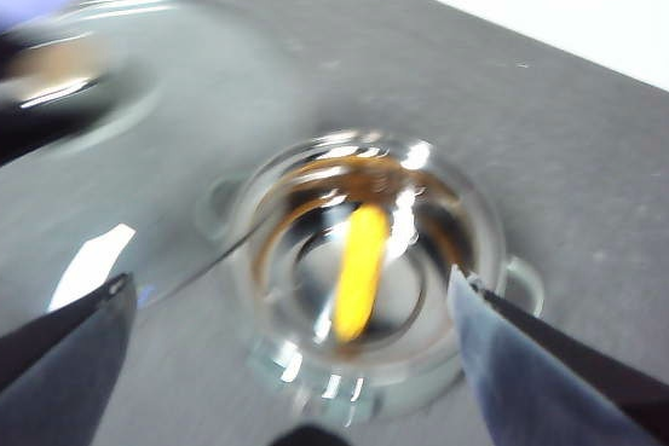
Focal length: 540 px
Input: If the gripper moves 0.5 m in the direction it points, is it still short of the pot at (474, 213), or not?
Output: No
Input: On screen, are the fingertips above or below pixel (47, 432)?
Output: Above
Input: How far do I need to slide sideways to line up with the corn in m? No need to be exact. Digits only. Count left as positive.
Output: -0.05
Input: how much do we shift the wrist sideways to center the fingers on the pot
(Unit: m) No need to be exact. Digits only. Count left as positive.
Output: -0.15
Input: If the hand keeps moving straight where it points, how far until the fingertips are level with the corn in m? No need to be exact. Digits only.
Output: 0.33
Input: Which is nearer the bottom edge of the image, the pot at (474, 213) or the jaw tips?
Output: The jaw tips
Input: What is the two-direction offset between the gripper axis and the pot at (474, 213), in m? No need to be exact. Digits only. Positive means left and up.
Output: [-0.15, -0.12]
